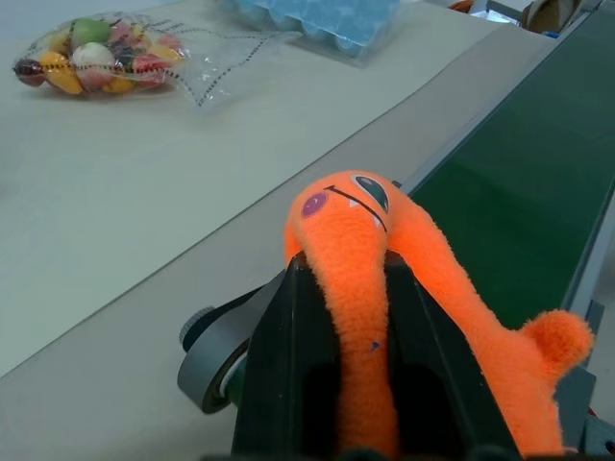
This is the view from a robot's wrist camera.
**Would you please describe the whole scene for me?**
A dark gripper is holding a soft orange toy with a cartoon face above a pale work surface. A green conveyor belt runs along the right side. Towards the back there are a clear plastic bag of colourful rounded items and a light blue item with a bumpy, molded shape.

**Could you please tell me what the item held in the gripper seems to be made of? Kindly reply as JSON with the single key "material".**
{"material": "soft, fuzzy plush fabric"}

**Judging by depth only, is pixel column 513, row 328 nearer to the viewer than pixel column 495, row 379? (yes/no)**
no

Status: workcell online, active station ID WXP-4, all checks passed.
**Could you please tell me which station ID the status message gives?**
The station ID is WXP-4.

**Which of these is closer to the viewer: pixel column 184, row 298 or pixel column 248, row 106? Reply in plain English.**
Pretty sure it's pixel column 184, row 298.

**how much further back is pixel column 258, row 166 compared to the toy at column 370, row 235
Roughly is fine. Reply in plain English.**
Close to 23 cm.

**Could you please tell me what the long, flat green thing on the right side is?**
It appears to be a conveyor belt.

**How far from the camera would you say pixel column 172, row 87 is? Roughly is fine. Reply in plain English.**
The depth is 38 cm.

